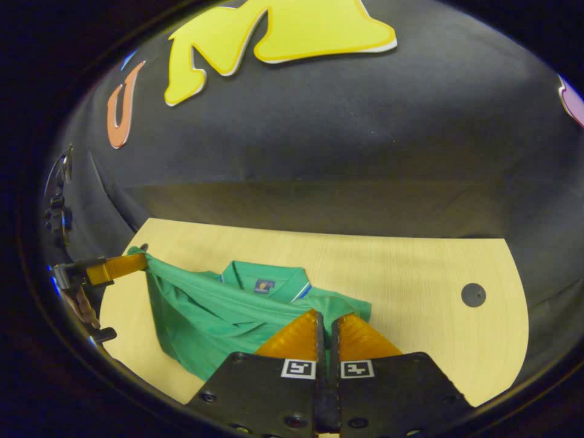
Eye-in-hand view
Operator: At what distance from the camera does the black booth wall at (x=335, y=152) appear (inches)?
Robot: 8.4 in or so.
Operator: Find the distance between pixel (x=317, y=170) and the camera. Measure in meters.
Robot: Its depth is about 0.245 m.
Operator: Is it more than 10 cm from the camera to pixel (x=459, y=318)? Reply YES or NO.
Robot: YES
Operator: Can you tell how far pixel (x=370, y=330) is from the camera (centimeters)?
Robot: Pixel (x=370, y=330) sits about 9.2 cm away.
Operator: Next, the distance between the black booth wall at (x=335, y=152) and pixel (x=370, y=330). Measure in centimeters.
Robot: Approximately 20.5 cm.
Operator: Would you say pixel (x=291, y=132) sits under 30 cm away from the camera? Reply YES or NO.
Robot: YES
